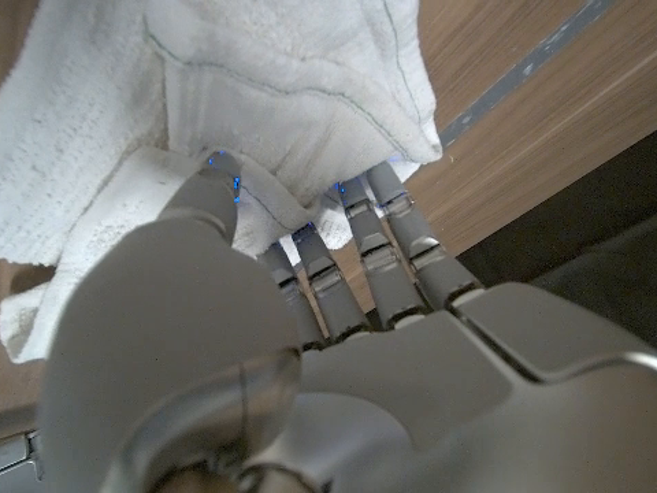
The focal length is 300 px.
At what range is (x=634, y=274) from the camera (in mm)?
331

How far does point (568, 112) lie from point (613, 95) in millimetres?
38

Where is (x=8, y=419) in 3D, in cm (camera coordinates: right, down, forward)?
(-28.4, 14.1, 25.2)

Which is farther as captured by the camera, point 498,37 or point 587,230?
point 587,230

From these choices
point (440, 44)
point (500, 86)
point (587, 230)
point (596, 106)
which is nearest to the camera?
point (440, 44)

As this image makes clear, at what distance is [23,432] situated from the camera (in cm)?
28.0

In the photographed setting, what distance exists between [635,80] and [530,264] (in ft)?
0.71

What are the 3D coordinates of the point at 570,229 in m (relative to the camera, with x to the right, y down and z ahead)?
(0.280, -0.018, 0.371)

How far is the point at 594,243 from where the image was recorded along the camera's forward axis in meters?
0.36

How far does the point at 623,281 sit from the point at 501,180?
0.20 meters

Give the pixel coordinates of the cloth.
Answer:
(278, 82)

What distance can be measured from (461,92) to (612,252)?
30.8 cm

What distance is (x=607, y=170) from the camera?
34.9 centimetres

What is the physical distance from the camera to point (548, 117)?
21.5 cm

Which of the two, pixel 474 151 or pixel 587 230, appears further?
pixel 587 230

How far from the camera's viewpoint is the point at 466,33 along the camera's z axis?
0.455 ft

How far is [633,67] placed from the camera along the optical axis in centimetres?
21.3

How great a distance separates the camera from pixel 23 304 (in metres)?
0.14
